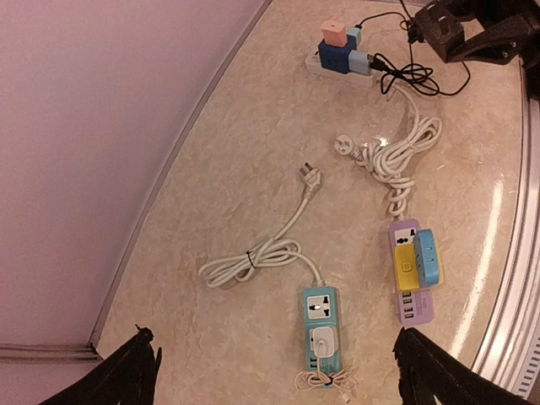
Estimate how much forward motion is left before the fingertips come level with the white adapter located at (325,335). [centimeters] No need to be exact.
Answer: 19 centimeters
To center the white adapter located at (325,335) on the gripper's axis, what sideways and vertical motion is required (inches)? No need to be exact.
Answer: 3 inches right / 9 inches down
